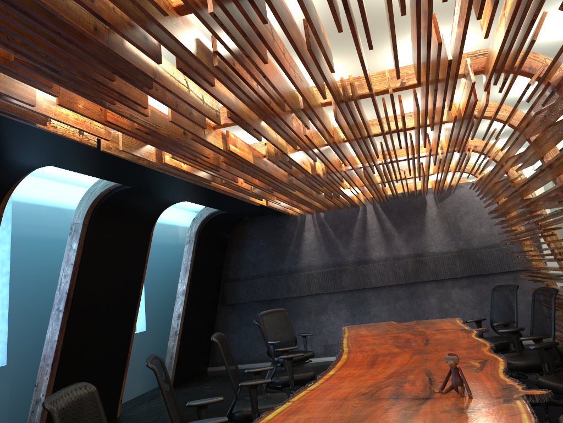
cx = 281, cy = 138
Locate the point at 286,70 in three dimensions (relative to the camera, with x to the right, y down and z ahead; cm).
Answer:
(3, -43, 304)

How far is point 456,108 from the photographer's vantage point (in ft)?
15.8

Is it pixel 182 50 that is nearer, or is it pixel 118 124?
pixel 182 50

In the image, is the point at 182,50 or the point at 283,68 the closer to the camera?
the point at 182,50

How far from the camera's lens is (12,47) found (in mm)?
2439

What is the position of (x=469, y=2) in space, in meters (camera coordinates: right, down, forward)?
(0.98, -0.71, 2.52)

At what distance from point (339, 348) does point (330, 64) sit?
3.88 m

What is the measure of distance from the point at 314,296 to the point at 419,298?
2.10 metres

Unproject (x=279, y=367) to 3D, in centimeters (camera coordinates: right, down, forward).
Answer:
(-4, 336, 711)

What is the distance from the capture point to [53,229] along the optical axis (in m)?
7.33

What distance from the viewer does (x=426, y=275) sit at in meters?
9.51

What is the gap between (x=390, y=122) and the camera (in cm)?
543

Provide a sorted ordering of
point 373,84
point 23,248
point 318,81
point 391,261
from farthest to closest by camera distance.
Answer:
point 391,261 → point 23,248 → point 373,84 → point 318,81

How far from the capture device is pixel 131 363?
856cm

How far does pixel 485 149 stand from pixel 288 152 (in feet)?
9.31

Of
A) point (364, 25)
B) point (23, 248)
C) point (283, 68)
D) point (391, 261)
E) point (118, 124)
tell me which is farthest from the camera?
point (391, 261)

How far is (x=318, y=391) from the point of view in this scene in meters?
3.66

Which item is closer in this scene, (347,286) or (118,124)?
(118,124)

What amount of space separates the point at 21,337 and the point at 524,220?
674cm

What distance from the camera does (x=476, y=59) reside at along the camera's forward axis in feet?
13.0

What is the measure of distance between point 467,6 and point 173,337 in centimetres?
825

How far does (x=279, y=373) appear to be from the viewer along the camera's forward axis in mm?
5873

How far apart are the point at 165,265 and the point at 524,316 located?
7142 millimetres
